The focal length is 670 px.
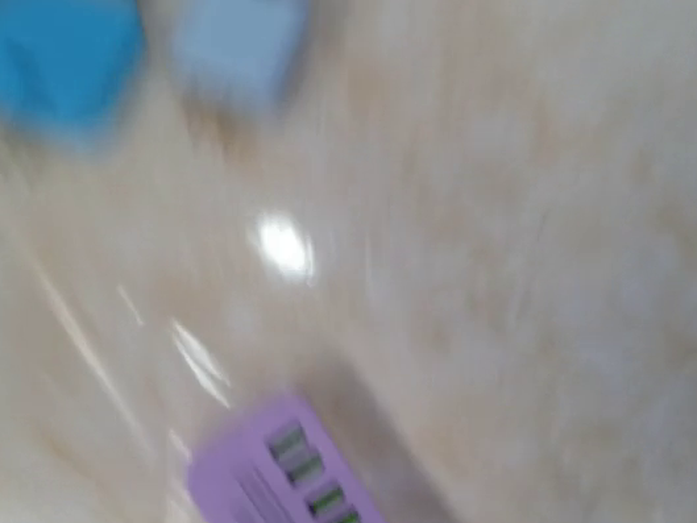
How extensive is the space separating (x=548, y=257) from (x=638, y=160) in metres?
0.06

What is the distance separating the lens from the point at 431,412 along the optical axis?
252 millimetres

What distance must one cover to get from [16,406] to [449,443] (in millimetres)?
169

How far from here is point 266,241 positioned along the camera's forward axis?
0.840 feet

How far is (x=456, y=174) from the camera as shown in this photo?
26.5 cm

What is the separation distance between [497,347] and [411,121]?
0.312 ft

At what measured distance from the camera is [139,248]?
252mm

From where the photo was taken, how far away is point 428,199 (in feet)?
0.86

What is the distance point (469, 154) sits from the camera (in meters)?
0.27

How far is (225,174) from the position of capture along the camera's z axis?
0.26 m

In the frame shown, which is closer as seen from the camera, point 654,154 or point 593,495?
point 593,495

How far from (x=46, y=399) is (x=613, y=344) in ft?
0.74

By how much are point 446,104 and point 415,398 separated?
118mm

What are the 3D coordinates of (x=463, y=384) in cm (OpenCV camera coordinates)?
(4.4, 4.7, 25.4)

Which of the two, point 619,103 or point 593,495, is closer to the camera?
point 593,495

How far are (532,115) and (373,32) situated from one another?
0.07 m

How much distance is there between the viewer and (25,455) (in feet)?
0.78

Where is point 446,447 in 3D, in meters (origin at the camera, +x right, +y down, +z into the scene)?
(0.037, 0.071, 0.250)

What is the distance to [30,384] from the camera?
9.54 inches

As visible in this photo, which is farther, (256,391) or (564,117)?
(564,117)

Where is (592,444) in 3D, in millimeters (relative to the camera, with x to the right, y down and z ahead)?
(97, 72, 254)
